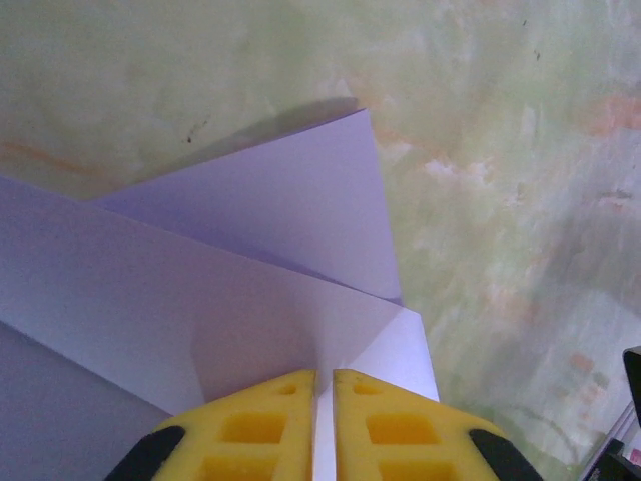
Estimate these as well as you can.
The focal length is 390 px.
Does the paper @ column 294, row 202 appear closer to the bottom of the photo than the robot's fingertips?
no
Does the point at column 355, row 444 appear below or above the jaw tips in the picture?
below
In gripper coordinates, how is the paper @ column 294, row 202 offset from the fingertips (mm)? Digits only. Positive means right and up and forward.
[-7, 38, 9]
